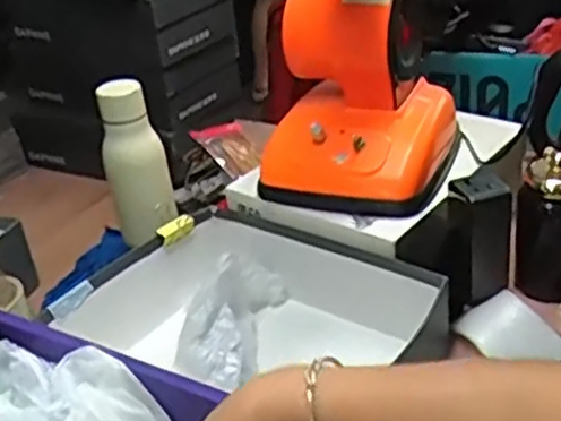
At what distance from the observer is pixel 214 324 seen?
75.9cm

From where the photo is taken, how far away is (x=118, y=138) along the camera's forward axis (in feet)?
2.798

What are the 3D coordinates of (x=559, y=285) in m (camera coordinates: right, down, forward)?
(0.290, 0.078, 0.828)

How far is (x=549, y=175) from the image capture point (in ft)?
2.559

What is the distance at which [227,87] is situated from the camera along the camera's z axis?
1.171m

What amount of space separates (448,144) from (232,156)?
10.43 inches

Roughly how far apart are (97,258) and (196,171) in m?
0.176

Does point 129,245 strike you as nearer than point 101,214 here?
Yes

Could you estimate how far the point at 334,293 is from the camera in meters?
0.840

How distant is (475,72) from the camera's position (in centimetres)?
106.8

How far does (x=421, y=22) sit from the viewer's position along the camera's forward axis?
1111mm

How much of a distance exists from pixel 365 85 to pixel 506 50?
0.317 metres

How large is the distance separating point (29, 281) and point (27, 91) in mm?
344

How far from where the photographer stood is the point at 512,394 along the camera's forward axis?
0.348 metres

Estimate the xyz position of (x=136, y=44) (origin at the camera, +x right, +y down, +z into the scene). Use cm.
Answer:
(-18.0, -20.8, 102.5)

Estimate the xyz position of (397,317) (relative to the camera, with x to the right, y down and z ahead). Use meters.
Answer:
(0.115, 0.105, 0.794)

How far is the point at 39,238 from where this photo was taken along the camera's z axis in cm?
121.5

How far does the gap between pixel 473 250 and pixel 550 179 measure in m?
0.103

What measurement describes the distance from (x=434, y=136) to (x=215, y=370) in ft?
1.119

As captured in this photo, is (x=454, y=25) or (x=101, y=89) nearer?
(x=101, y=89)

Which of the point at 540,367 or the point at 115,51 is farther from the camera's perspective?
the point at 115,51

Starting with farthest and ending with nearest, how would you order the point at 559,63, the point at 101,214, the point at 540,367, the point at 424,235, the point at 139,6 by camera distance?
the point at 101,214 > the point at 139,6 > the point at 559,63 > the point at 424,235 > the point at 540,367

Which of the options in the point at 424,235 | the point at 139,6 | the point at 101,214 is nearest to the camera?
the point at 424,235
